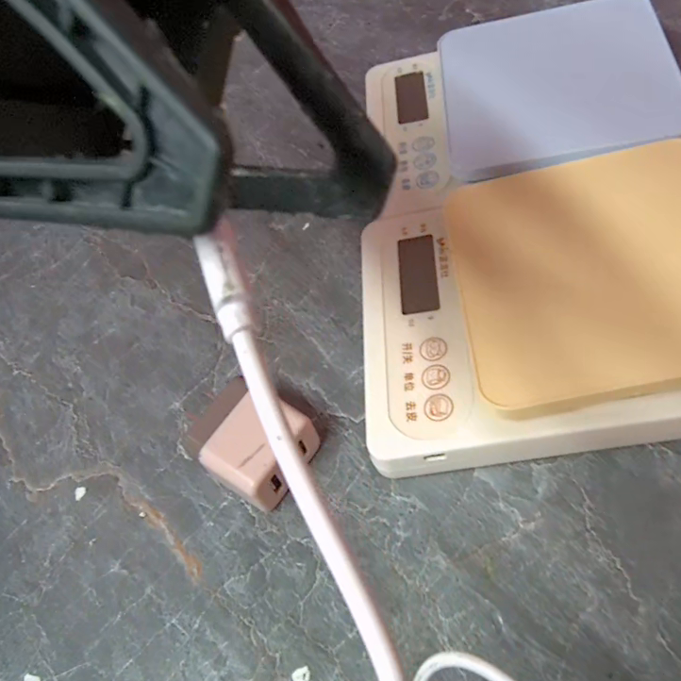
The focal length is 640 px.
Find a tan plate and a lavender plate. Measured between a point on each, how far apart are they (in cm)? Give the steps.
Tan plate: at (606, 283), depth ~ 27.1 cm
Lavender plate: at (569, 76), depth ~ 34.9 cm
Offset across the image ~ 11.8 cm
Depth offset = 34.9 - 27.1 = 7.8 cm
Distance = sqrt(offset across the image**2 + depth offset**2) = sqrt(11.8**2 + 7.8**2) = 14.1 cm
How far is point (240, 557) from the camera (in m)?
0.274
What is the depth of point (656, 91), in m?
0.329
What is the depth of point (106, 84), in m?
0.096
